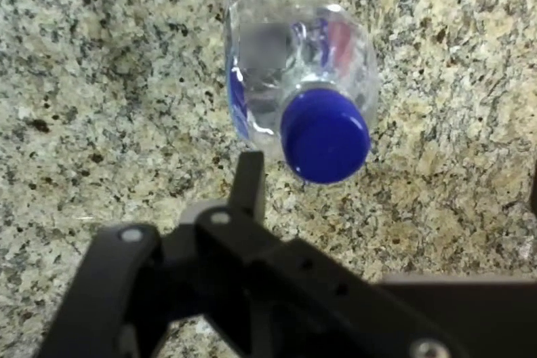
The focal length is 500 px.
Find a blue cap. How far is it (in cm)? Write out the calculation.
Pixel: (326, 137)
Opposite edges: (315, 88), (334, 182)
Size in the image = sqrt((334 - 315)^2 + (182 - 88)^2) = 96 px
Actual size ≈ 3.4 cm
Depth = focal length * actual size / size in the image = 500 * 3.4 / 96 = 17.7 cm
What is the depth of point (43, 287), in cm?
38.7
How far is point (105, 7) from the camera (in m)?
0.308
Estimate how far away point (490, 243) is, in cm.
44.2
